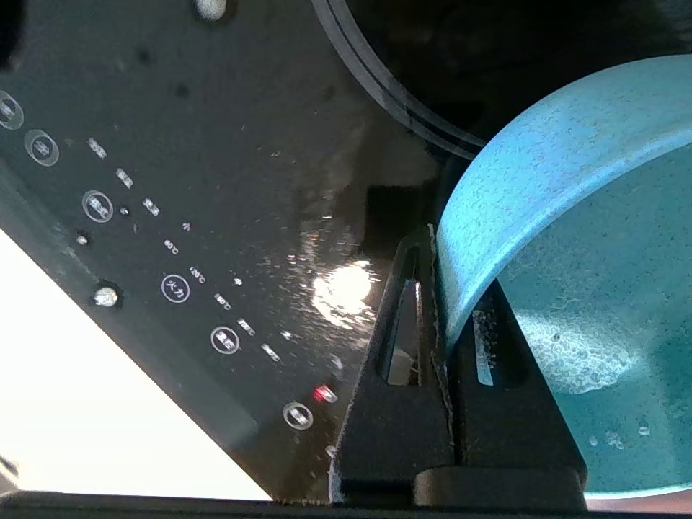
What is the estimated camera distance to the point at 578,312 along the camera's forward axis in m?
0.161

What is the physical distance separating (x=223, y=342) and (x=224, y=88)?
108 mm

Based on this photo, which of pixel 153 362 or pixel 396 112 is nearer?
pixel 396 112

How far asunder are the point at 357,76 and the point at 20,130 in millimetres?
143

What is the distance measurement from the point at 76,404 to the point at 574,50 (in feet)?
0.881

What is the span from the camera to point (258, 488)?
234 millimetres

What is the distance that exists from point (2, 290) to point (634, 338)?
273mm

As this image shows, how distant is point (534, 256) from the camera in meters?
0.150

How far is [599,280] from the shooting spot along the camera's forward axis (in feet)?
0.509

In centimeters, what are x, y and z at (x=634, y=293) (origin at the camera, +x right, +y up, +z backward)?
(10.2, -1.2, -15.5)

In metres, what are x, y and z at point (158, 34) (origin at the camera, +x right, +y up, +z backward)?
(-0.070, 0.084, -0.182)

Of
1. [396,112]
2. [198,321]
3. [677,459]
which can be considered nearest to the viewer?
[677,459]

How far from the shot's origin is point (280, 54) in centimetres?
17.4

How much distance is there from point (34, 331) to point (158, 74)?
139 mm

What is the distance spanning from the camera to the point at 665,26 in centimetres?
14.2

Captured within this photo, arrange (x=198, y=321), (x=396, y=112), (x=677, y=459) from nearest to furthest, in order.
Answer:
1. (x=677, y=459)
2. (x=396, y=112)
3. (x=198, y=321)

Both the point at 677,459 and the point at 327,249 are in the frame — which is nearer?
the point at 677,459

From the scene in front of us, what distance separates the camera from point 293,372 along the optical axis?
212 mm

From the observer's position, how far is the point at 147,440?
0.239 metres

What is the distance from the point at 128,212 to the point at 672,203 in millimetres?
204

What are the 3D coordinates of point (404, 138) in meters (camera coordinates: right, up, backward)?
(0.022, 0.045, -0.172)

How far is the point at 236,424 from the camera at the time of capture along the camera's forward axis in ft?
0.738
